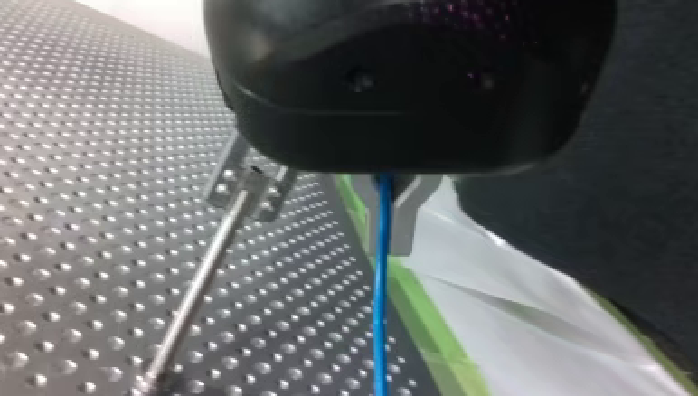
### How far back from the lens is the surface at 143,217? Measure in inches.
Maybe 14.8 in.

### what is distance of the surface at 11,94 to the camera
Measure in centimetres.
43.7 cm or so.

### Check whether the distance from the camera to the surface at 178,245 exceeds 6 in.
yes

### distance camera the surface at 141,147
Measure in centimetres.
Somewhere near 46.9 cm.

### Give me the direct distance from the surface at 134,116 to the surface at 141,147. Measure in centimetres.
Roughly 6.2 cm in a straight line.

